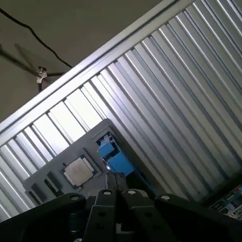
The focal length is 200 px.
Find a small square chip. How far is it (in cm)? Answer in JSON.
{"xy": [77, 171], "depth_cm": 35.6}
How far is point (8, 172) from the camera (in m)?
0.38
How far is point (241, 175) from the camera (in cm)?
36.0
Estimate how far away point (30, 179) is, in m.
0.37
